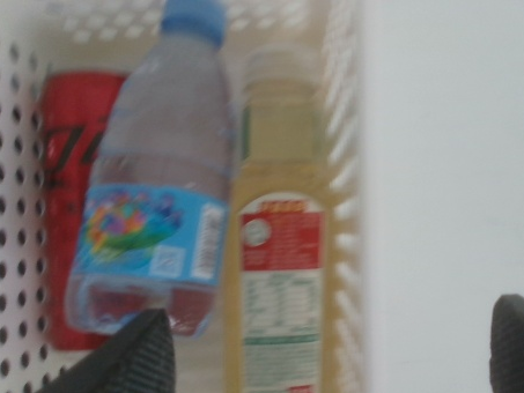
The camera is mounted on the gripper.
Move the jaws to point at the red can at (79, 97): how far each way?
left 12.6 centimeters, up 2.4 centimeters
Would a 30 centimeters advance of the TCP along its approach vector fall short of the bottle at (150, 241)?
no
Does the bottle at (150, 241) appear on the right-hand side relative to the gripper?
no
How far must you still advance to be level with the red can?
17.1 centimeters
